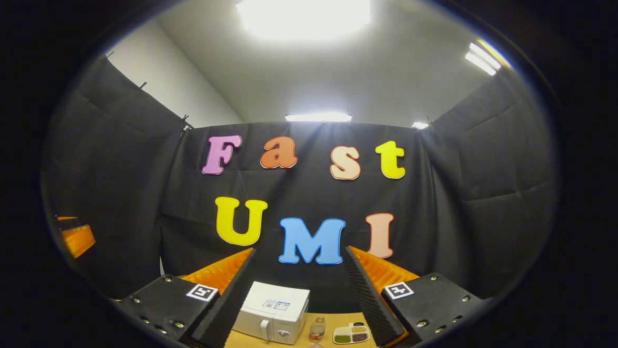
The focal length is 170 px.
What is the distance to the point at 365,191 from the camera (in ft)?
2.880

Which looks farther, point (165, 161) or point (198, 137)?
point (198, 137)

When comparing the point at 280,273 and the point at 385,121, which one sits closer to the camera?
the point at 280,273

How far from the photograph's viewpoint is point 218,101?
2.214 m

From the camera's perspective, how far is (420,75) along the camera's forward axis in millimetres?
1501

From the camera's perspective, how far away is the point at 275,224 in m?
0.800

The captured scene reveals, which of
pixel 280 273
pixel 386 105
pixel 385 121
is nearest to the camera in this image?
pixel 280 273

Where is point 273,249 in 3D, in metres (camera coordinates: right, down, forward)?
(-0.175, 0.426, 0.742)

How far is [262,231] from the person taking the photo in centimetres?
78.2

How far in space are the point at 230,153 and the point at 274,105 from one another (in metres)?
2.097

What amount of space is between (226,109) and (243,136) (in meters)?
1.990

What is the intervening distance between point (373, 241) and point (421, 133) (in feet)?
2.974

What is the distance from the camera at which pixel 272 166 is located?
37.07 inches

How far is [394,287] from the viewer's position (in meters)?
0.065

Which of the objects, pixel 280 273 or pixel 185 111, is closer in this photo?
pixel 280 273

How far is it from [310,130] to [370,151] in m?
0.410

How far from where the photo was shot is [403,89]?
1897mm

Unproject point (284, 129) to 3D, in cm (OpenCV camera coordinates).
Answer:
(-16.3, -33.6, 107.6)

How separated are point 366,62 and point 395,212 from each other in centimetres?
198.2

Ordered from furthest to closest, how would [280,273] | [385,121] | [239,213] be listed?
[385,121] → [239,213] → [280,273]

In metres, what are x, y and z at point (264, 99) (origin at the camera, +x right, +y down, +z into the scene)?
(-0.732, -1.432, 2.495)

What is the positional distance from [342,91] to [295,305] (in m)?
2.709

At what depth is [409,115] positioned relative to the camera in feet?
8.088
